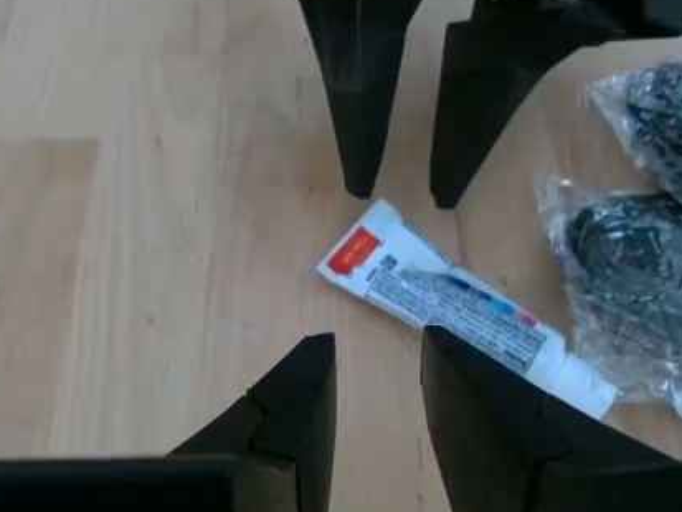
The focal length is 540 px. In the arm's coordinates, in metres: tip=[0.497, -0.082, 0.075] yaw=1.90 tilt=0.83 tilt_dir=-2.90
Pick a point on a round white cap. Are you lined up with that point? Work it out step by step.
Round white cap: at (580, 387)
Going straight down, the gripper lands at: (336, 414)
Gap right in the image ≈ 0.076 m
Gap up in the image ≈ 0.006 m
Image right, in the arm's axes = (cos(yaw), sin(yaw)) = (cos(1.90), sin(1.90)) = (-0.323, 0.946)
Image up, in the arm's axes = (-sin(yaw), cos(yaw)) = (-0.946, -0.323)
Move = gap right · image right + gap up · image up = 0.076 · (-0.323, 0.946) + 0.006 · (-0.946, -0.323) = (-0.030, 0.070) m
New position = tip + move = (0.497, -0.082) + (-0.030, 0.070) = (0.467, -0.012) m
Distance to move = √((-0.030)² + 0.070²) = 0.076 m
Lined up (within 0.02 m)? 0.076 ≥ 0.02, so no
